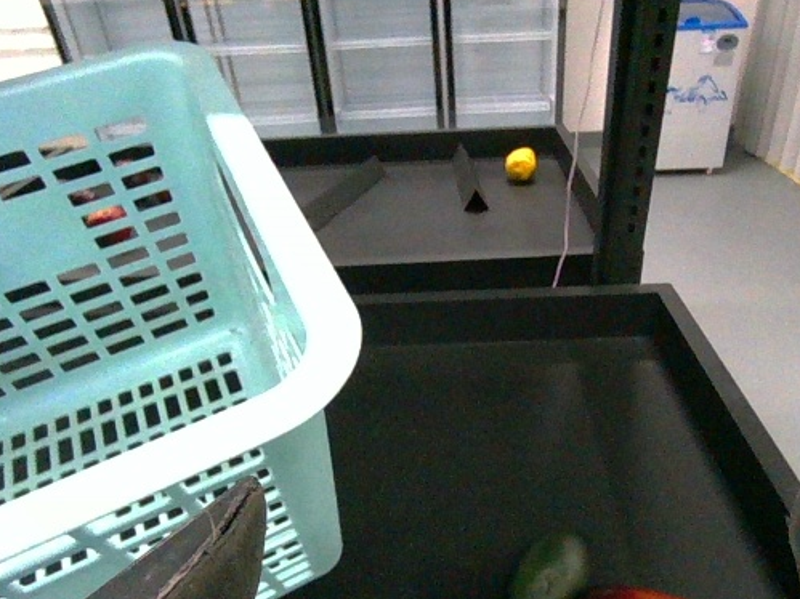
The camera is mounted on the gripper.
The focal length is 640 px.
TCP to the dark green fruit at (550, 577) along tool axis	0.27 m
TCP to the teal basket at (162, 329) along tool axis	0.30 m
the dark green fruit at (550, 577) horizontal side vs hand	Right
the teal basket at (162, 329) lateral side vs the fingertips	Left
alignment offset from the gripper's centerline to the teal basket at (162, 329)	Left: 0.22 m and down: 0.12 m
